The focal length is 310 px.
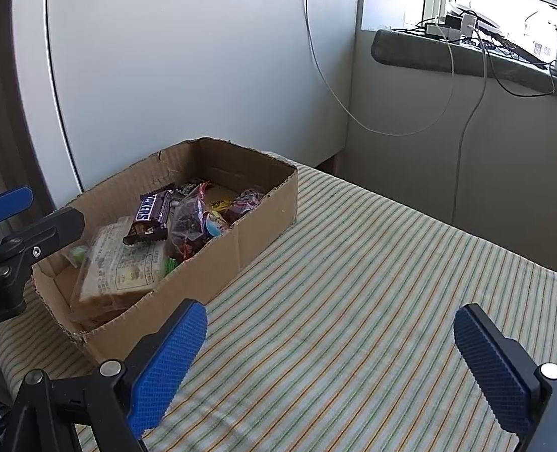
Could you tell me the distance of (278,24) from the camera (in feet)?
1.394

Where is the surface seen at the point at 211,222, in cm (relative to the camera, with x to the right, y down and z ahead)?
(-5.6, -0.3, 25.6)

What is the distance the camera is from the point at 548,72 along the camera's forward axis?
372 millimetres

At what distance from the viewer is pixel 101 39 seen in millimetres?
245

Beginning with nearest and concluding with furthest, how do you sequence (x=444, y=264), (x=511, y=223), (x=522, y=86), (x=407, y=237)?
(x=444, y=264), (x=407, y=237), (x=522, y=86), (x=511, y=223)

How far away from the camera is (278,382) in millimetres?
193

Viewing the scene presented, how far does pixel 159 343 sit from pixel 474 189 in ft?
2.200

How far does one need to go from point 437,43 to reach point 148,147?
556 millimetres

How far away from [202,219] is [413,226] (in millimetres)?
220

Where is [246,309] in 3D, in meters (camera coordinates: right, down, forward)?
(-0.027, 0.068, 0.247)

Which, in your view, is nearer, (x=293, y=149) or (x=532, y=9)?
(x=293, y=149)

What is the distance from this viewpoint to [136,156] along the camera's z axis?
352 millimetres

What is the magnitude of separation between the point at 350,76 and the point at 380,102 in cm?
9.6

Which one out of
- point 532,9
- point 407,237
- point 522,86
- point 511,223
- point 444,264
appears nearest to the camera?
point 444,264

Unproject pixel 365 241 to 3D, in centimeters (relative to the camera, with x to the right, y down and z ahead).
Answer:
(8.7, 1.6, 30.4)

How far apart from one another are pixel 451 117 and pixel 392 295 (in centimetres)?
47.4

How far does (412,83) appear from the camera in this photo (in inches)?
22.01

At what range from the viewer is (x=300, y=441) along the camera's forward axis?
0.158 metres

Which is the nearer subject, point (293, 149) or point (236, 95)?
point (236, 95)

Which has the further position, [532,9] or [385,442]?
[532,9]

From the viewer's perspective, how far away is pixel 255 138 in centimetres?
51.2

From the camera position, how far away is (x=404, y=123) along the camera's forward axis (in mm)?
615

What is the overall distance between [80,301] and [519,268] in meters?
0.412
